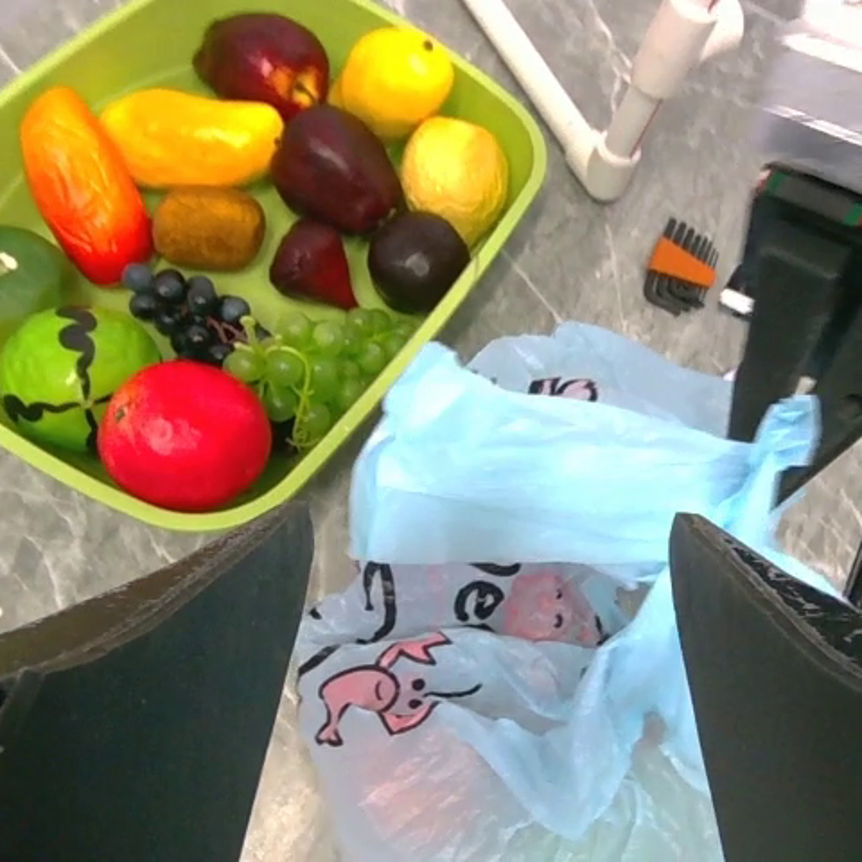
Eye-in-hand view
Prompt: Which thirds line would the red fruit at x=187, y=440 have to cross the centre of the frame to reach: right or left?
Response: right

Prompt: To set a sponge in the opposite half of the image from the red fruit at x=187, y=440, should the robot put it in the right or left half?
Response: right

